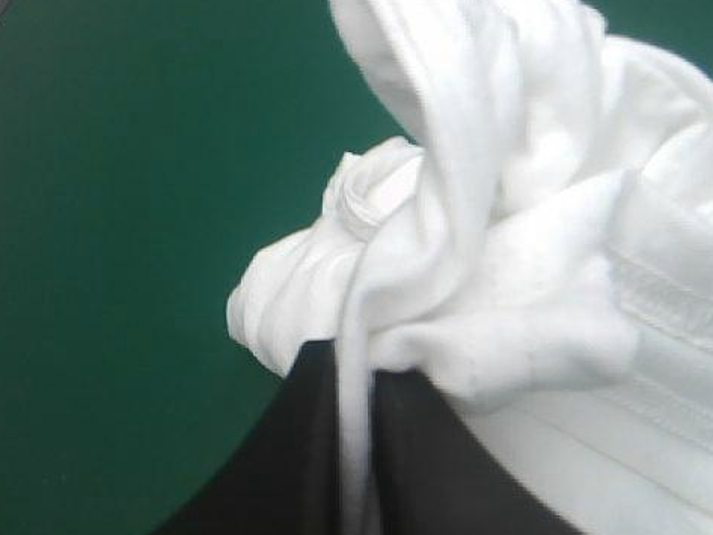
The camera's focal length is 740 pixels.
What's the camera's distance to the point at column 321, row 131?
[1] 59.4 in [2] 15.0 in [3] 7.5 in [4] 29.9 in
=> 2
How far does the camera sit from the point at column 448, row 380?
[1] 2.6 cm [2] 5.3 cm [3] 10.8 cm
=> 3
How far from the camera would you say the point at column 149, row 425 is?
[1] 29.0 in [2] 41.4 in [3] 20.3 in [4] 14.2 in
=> 4
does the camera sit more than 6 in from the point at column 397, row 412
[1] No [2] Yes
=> 1
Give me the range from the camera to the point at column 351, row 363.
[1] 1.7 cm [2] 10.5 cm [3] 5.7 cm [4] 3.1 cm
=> 2
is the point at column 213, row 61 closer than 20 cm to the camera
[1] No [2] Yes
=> 1
